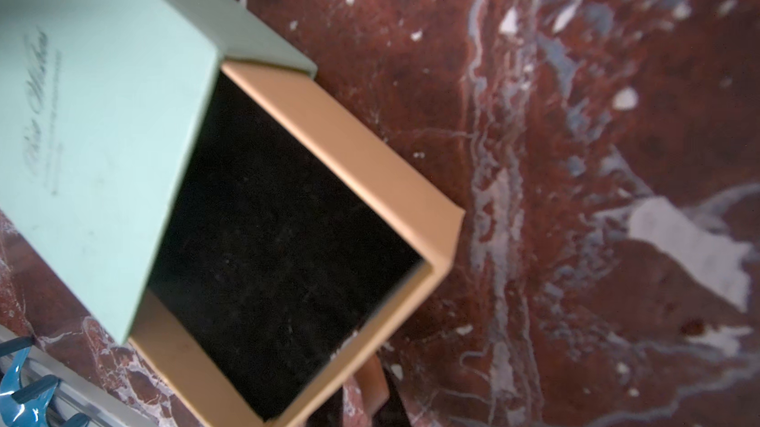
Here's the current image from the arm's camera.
Along its own axes, the gripper should go toward the box near (97, 40) by 2.3 in left and 3.5 in up.
Relative to my fingers, the marble near (574, 74) is on my right.
Along the gripper's pointing direction, the marble near (574, 74) lies ahead of the fingertips by 0.3 in.
The depth of the box near (97, 40) is 2.6 in.
